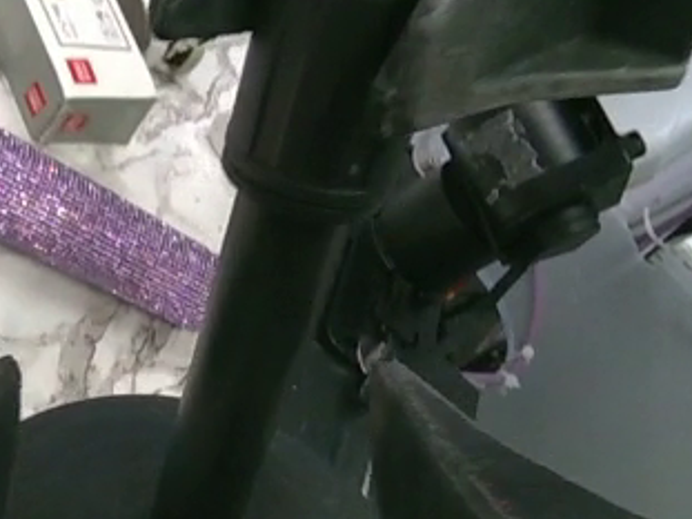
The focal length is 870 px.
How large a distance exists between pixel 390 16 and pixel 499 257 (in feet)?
1.217

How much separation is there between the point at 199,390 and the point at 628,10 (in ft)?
0.297

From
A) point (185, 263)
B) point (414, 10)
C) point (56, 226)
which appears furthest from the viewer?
point (185, 263)

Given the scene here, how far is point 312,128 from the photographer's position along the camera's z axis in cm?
11.1

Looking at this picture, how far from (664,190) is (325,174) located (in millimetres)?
725

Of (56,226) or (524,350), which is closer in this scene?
(56,226)

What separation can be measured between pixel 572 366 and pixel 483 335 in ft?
0.344

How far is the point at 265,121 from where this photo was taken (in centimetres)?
11.4

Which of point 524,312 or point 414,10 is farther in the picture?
point 524,312

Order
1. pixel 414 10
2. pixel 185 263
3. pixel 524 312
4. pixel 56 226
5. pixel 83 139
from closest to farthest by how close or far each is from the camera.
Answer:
pixel 414 10, pixel 56 226, pixel 185 263, pixel 83 139, pixel 524 312

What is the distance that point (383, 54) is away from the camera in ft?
0.348

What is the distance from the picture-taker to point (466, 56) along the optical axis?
0.347 ft

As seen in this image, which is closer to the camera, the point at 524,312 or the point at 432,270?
the point at 432,270

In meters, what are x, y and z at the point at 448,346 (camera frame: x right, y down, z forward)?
(0.058, 0.051, 0.522)

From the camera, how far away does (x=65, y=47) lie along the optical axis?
0.372 metres

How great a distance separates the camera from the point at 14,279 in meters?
0.339

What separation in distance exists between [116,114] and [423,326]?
0.215 metres

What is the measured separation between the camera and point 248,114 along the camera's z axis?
11.6 cm

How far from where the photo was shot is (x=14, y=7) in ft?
1.228

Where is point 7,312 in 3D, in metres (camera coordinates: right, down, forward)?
(-0.133, 0.021, 0.330)

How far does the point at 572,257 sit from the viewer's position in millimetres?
705

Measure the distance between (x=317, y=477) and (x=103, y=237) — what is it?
180mm

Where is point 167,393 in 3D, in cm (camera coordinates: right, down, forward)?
(-7.7, 5.7, 36.9)
